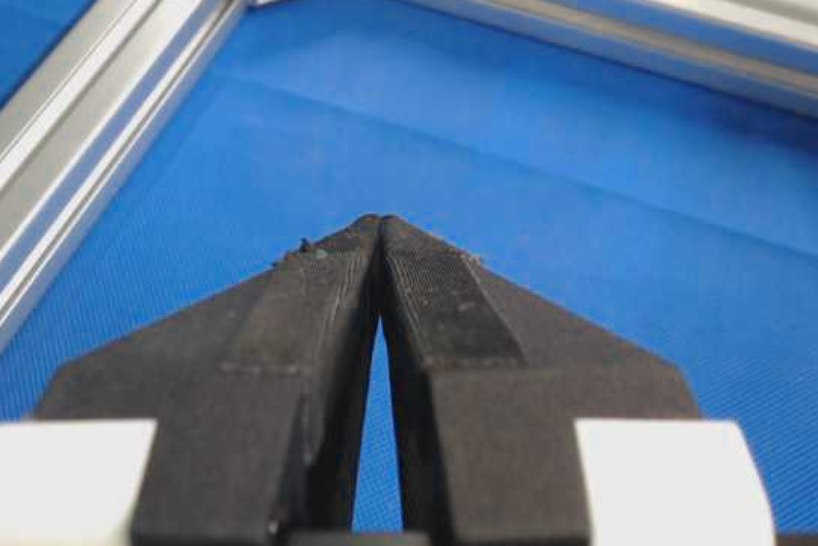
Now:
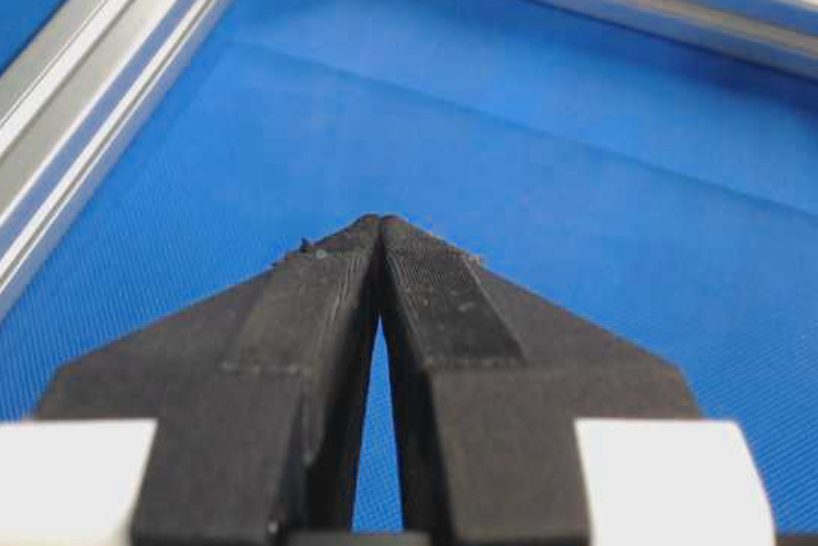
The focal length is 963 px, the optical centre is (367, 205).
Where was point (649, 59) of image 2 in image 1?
[646, 97]
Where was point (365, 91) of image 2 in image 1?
[363, 128]
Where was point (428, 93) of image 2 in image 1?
[426, 130]
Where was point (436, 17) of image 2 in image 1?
[434, 54]
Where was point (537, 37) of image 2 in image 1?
[534, 74]
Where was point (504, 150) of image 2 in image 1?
[502, 188]
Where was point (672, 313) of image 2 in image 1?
[670, 354]
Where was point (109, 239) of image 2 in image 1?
[105, 276]
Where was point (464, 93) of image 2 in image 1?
[462, 130]
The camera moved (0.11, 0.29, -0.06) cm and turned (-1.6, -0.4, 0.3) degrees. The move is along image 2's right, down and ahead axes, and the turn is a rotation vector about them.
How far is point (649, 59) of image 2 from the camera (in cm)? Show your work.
Same point in image 1: (646, 97)
Lens distortion: small
With the camera's turn undone = (646, 97) rotated by (1.6, 0.4, -0.3) degrees = (654, 68)
Parallax in y = 68 - 59 = 9 px, too small to triangulate
Depth ~ 31.8 cm
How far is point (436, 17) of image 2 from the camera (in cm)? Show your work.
Same point in image 1: (434, 54)
Lens distortion: small
With the camera's turn undone = (434, 54) rotated by (1.6, 0.4, -0.3) degrees = (440, 26)
Parallax in y = 26 - 17 = 9 px, too small to triangulate
Depth ~ 32.7 cm
